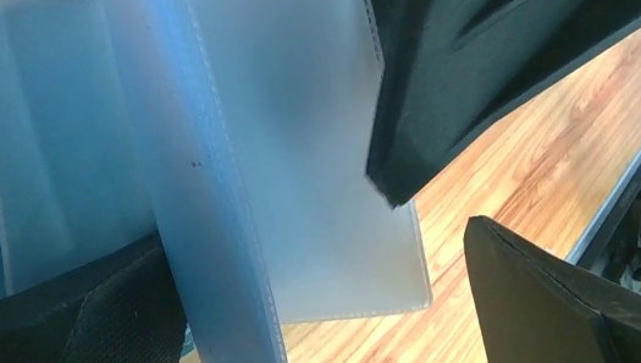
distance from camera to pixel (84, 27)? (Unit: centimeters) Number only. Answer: 12
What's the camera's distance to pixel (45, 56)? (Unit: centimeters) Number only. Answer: 11
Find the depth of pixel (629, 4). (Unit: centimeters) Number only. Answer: 11
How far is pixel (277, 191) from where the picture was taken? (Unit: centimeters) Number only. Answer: 12
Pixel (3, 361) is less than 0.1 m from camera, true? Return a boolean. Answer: true
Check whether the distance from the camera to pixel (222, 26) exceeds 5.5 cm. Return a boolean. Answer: true
